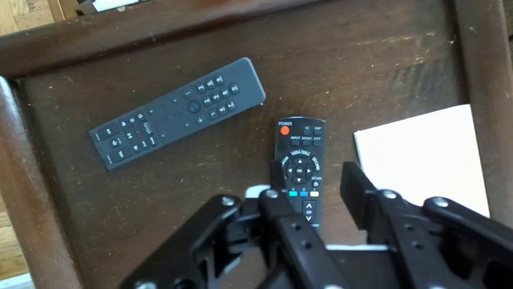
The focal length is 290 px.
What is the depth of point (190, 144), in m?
0.303
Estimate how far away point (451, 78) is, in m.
0.308
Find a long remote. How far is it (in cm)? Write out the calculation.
Location: (225, 92)
Edge pixels: (98, 151), (257, 77)
Apparent span = √((257 − 98)² + (151 − 77)²) = 175 px
True span ≈ 16.8 cm
Distance from the camera = focal length × true span ÷ apparent span = 290 × 16.8 ÷ 175 = 27.8 cm
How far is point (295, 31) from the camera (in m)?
0.297
